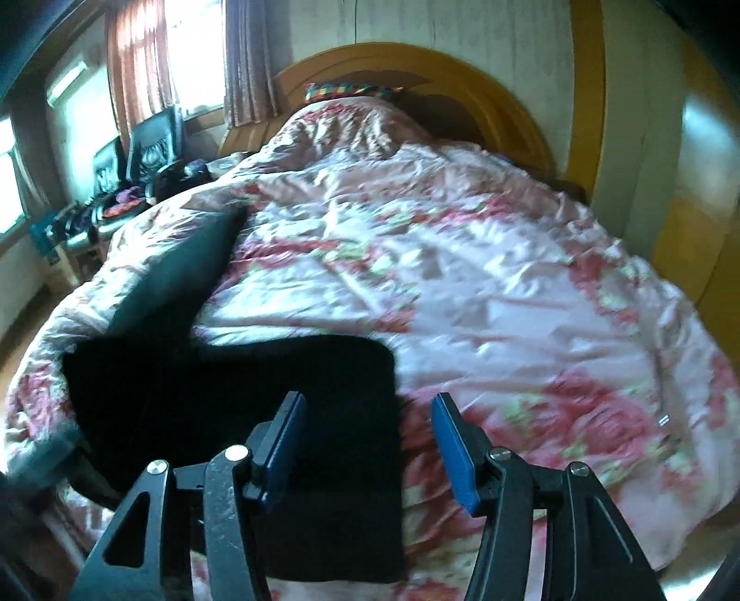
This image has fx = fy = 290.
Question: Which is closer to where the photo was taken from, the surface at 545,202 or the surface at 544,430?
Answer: The surface at 544,430

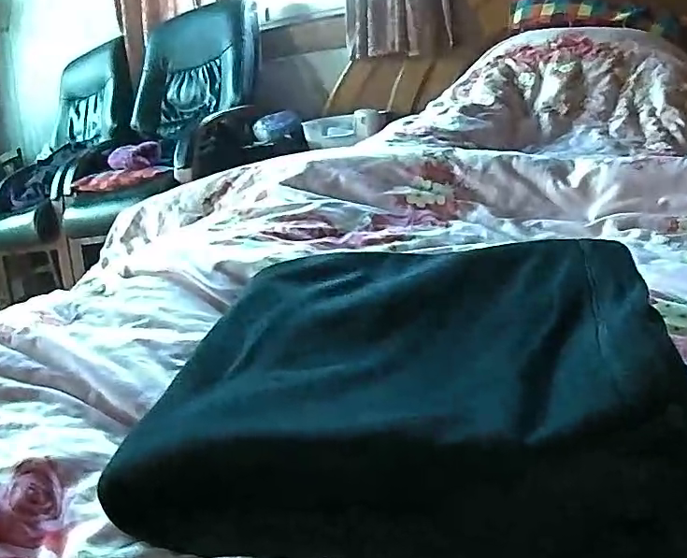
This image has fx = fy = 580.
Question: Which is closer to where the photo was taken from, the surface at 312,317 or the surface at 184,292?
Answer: The surface at 312,317

